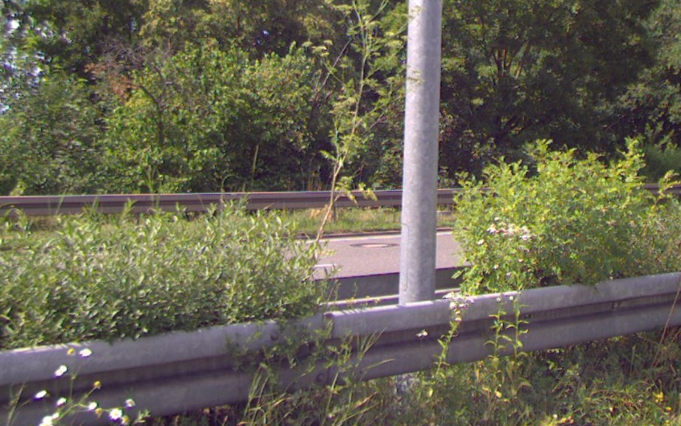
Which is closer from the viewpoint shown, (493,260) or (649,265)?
(493,260)

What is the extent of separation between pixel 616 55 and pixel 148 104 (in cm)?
1332

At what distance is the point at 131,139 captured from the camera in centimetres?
2026

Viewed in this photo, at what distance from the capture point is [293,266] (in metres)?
9.57

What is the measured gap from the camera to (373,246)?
11681 mm

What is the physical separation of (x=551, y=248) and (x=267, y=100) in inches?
634

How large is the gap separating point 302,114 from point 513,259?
1574 cm

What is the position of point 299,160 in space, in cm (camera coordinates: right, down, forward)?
(-105, -133, 2090)

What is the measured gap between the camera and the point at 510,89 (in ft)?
73.9

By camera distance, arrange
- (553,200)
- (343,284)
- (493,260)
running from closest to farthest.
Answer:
1. (493,260)
2. (553,200)
3. (343,284)

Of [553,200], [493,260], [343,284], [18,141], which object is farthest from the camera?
[18,141]

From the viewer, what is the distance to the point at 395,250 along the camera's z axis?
3.68 m

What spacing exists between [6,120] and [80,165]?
8.19 ft

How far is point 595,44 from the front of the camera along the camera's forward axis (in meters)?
23.5

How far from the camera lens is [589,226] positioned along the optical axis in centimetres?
403

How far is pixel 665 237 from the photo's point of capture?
4.78 m

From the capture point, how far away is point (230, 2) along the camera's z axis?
34489 millimetres

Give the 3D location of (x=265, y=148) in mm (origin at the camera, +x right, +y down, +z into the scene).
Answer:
(-1845, -1532, 19622)

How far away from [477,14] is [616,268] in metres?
18.4

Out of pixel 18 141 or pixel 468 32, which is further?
pixel 468 32

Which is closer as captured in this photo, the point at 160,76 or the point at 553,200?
the point at 553,200

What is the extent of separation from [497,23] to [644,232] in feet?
53.2

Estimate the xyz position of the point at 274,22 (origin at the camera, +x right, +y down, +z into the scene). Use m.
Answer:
(-3.22, -8.98, 38.38)
